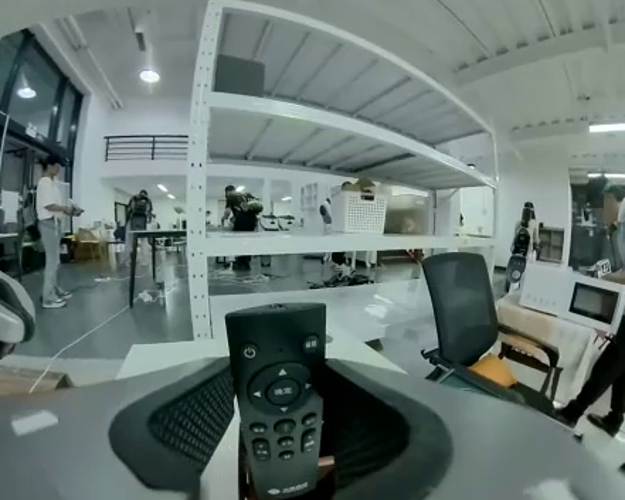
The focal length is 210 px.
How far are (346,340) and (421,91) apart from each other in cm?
136.3

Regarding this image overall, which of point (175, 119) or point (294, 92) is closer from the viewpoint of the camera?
point (294, 92)

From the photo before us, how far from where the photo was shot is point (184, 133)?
5.180 meters

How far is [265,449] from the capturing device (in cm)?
9.9

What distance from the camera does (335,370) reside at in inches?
3.87

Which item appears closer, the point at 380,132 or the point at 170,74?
the point at 380,132

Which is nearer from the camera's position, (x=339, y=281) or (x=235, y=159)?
(x=235, y=159)

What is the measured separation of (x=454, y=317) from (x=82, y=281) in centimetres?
406.7

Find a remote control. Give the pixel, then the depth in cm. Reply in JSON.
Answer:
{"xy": [278, 394], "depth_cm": 10.0}

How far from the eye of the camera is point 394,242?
0.867 m

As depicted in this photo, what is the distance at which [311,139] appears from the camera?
2.911 feet

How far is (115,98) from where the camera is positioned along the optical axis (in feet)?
12.376

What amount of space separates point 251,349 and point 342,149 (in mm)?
1084

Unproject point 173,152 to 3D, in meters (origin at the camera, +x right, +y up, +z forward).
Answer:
(-3.957, 2.916, 5.157)

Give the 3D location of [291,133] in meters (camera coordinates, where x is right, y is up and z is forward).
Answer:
(-0.077, 0.476, 0.817)

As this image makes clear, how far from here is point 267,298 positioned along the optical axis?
45.68 inches

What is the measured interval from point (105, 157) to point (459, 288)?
7.752 m

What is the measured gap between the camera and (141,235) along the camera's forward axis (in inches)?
64.22
